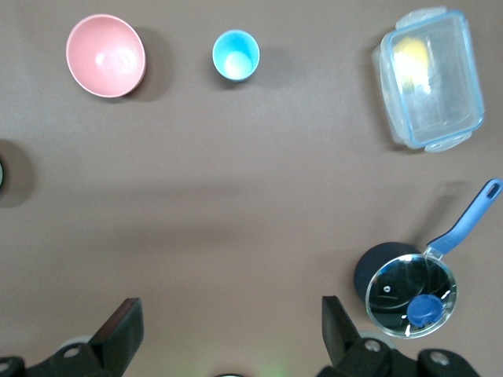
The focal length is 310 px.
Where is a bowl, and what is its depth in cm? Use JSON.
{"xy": [105, 51], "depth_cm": 55.3}
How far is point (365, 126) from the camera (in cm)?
59.2
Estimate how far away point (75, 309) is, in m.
0.658
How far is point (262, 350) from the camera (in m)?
0.678
